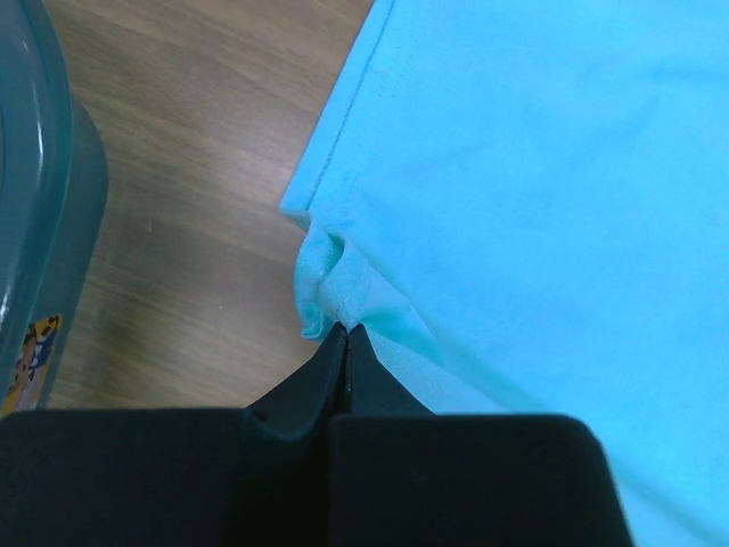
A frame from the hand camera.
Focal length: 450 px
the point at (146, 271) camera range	21 cm
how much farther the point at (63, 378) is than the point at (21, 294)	9 cm
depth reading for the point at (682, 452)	22 cm
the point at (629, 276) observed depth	21 cm
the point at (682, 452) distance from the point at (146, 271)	27 cm
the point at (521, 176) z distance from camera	21 cm
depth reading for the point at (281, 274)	21 cm
